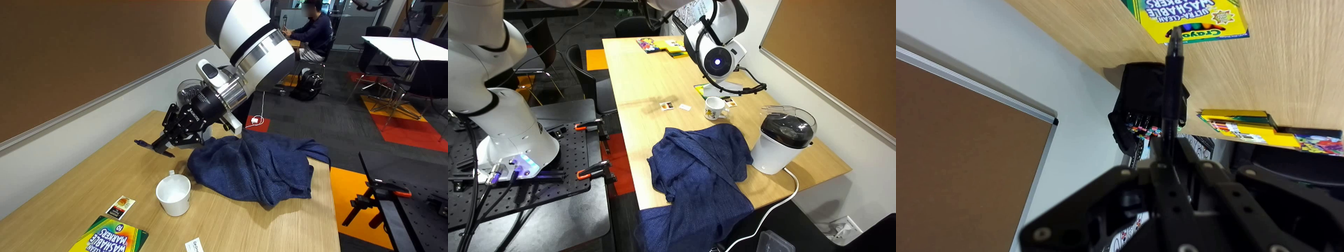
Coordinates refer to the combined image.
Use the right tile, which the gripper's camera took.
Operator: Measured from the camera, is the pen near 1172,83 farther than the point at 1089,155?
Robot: No.
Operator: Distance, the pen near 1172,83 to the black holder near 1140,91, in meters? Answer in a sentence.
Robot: A straight line from the pen near 1172,83 to the black holder near 1140,91 would be 0.469 m long.
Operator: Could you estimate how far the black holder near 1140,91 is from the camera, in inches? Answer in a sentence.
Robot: The distance from the camera to the black holder near 1140,91 is 24.3 in.
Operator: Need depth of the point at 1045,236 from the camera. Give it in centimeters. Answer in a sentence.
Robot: In camera coordinates, the point at 1045,236 has a depth of 8.3 cm.
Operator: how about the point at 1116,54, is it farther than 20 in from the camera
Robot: Yes.
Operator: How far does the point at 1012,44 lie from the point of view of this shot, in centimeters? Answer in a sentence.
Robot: The point at 1012,44 appears at a camera distance of 58.3 cm.
